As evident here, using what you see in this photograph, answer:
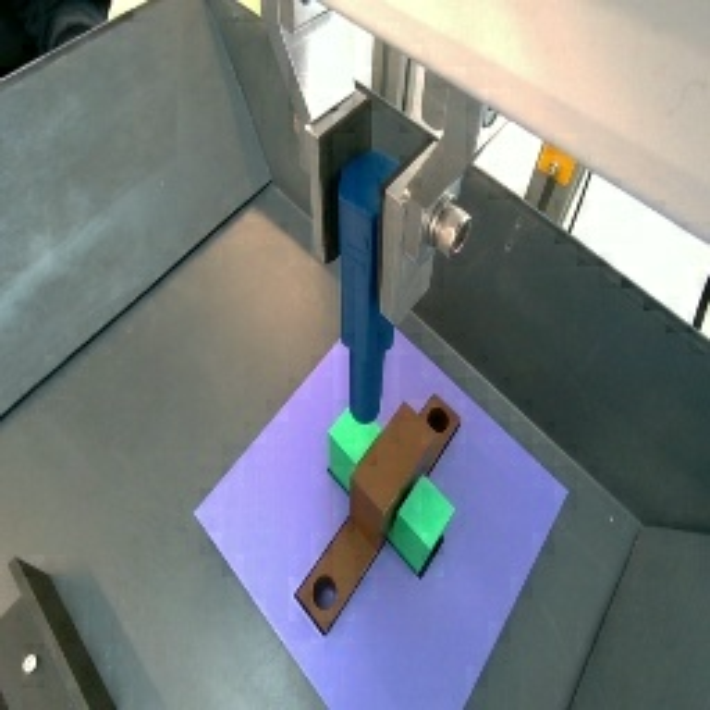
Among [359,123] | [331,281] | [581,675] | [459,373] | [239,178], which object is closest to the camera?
[359,123]

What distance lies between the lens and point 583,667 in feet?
1.21

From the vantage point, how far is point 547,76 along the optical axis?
6.2 cm

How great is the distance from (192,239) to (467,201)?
342 millimetres

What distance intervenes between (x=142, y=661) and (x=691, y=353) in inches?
19.33

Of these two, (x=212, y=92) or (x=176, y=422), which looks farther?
(x=212, y=92)

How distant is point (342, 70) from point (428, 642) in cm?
30.9

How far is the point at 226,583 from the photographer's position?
393 millimetres

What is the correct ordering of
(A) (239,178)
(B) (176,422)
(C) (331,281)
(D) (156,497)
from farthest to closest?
(A) (239,178)
(C) (331,281)
(B) (176,422)
(D) (156,497)

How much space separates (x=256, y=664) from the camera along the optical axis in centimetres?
36.7

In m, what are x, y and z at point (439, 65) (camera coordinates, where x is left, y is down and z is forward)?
(-0.016, -0.038, 0.075)

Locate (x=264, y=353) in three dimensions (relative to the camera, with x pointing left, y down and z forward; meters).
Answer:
(0.094, -0.001, 0.495)

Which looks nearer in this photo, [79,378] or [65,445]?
[65,445]

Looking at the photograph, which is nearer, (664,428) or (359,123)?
(359,123)

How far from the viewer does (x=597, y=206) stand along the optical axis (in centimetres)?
50.7

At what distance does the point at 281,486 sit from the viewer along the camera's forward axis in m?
0.38

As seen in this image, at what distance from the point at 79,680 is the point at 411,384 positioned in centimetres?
32.6

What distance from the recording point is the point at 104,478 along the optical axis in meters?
0.43

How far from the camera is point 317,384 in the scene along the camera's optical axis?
418 millimetres

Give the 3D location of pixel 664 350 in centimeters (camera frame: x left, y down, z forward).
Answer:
(-26.2, -0.2, 35.4)

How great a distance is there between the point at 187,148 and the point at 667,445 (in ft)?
1.89

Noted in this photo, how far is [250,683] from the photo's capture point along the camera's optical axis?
36.1 cm

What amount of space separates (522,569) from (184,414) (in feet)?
1.14
